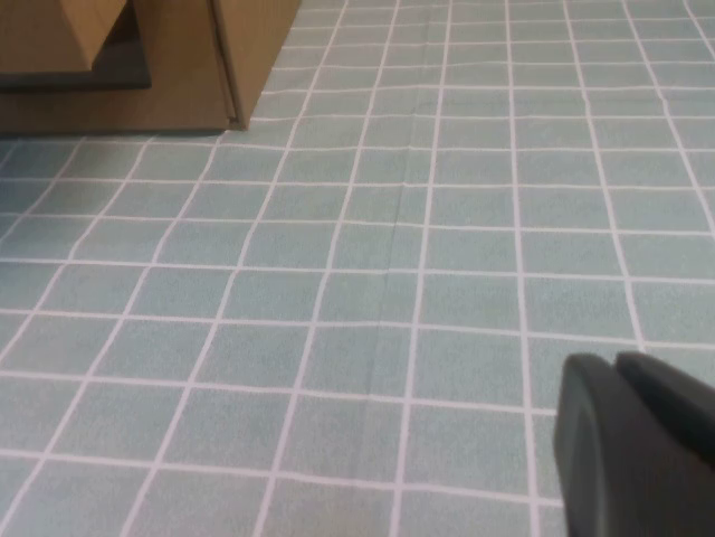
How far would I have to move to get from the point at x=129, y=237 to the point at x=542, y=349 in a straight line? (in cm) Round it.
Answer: Looks like 24 cm.
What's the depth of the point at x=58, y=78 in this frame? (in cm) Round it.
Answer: 46 cm.
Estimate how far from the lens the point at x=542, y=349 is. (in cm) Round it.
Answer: I'd estimate 30 cm.
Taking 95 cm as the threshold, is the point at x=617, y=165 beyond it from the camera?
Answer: no
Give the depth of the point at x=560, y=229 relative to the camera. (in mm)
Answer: Approximately 362 mm.
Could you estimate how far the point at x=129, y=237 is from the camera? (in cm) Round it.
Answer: 39 cm or so.
